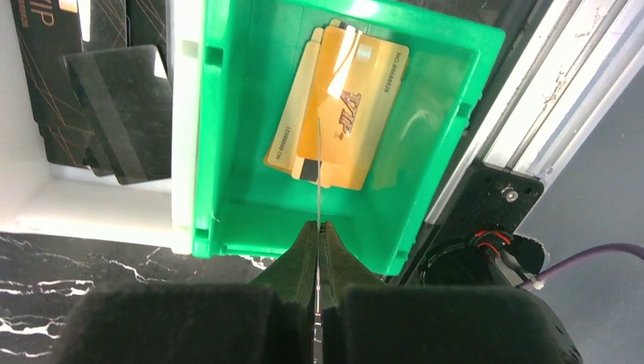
In camera coordinates, pixel (x=532, y=129) has a depth of 252 mm.
Pixel (x=419, y=220) and pixel (x=316, y=132) differ in depth, and the closer of them is pixel (x=419, y=220).
The straight-line distance between the thin card located at (x=319, y=167) and pixel (x=63, y=230) is 168 mm.
The distance between the lens and the thin card located at (x=319, y=167) is 232 mm.
From the viewpoint of this photo, pixel (x=271, y=235) is 233 mm away.
